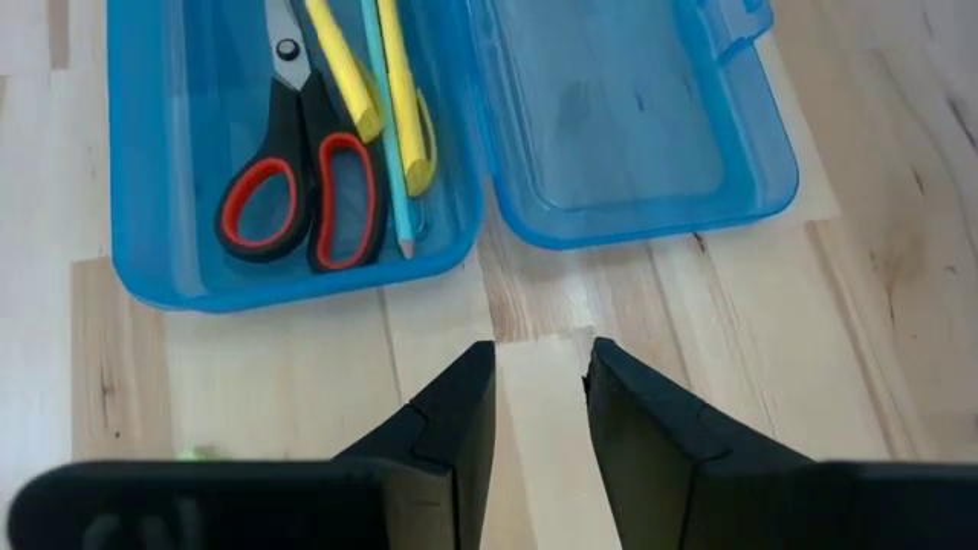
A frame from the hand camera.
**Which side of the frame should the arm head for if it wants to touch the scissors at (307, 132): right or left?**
left

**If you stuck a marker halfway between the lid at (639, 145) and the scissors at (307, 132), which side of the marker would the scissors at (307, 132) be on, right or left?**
left

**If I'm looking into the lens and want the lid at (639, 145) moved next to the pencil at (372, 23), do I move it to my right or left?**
right

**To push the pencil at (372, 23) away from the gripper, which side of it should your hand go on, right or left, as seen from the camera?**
right

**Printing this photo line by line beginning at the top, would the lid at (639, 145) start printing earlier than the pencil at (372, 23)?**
no

